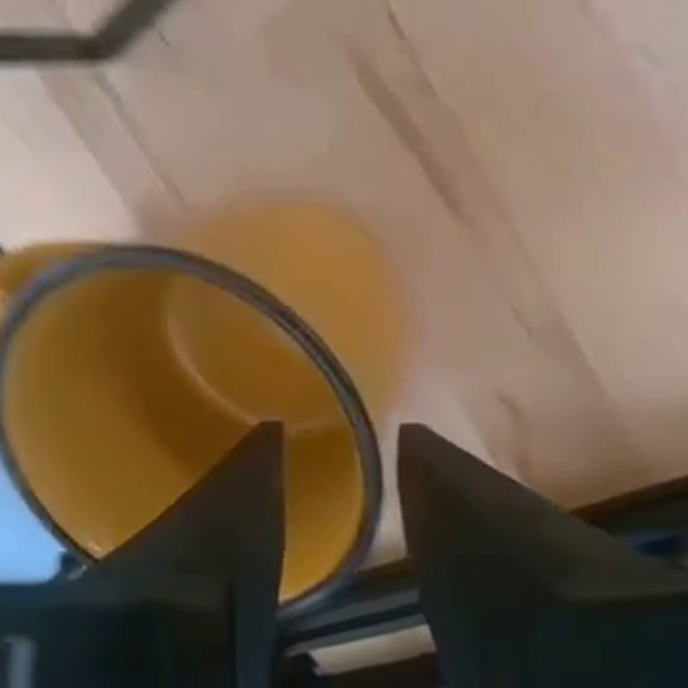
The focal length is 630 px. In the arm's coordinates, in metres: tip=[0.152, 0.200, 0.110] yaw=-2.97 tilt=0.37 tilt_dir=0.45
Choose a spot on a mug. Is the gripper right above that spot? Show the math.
Mug: at (127, 440)
Going straight down, the gripper lands at: (452, 248)
Error right in the image: about -0.086 m
Error up in the image: about -0.050 m
Image right, in the arm's axes = (cos(yaw), sin(yaw)) = (cos(-2.97), sin(-2.97)) = (-0.985, -0.171)
Image up, in the arm's axes = (-sin(yaw), cos(yaw)) = (0.171, -0.985)
Move = error right * image right + error up * image up = -0.086 * (-0.985, -0.171) + (-0.050) * (0.171, -0.985) = (0.076, 0.064) m
New position = tip + move = (0.152, 0.200) + (0.076, 0.064) = (0.228, 0.264) m
Distance to move = sqrt(0.076^2 + 0.064^2) = 0.099 m
Lined up (within 0.02 m)? 0.099 >= 0.02, so no
